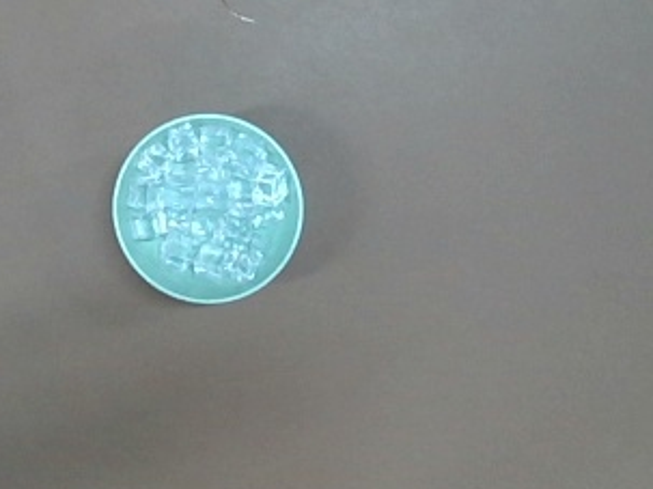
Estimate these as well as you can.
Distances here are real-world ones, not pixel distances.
Point (647, 67) from point (492, 63), distance? No need to be exact. Write numbers in words.
Answer: Twelve centimetres.
Would you say point (453, 242) lies more than 200 centimetres from where the camera is? Answer yes or no.
Answer: No.
How far away does point (391, 52) sit from the point where this was shot? No need to be exact. Write numbers in words.
Answer: Sixty-three centimetres.
What's the depth to point (565, 160)? No need to be exact. Write numbers in words.
Answer: Sixty-five centimetres.
